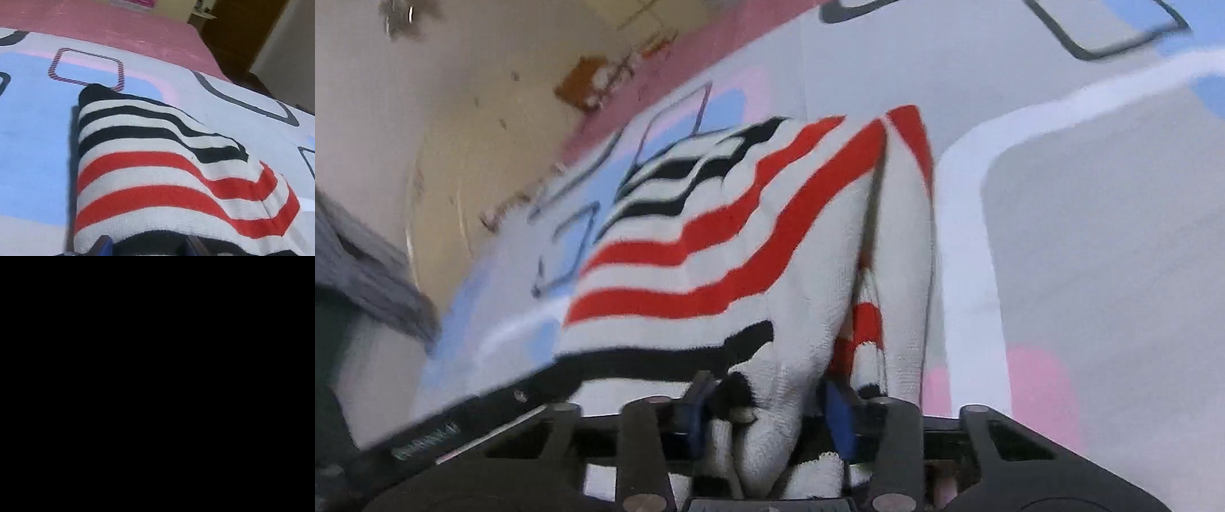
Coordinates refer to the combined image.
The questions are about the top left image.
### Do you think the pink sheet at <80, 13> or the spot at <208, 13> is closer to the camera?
the pink sheet at <80, 13>

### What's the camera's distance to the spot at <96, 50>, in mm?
Looks like 474 mm.

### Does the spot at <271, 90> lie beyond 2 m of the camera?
Yes.

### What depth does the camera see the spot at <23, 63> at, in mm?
That's 356 mm.

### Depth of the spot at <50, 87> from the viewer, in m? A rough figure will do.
Around 0.33 m.

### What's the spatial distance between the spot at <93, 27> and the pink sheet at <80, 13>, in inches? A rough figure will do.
roughly 10 in

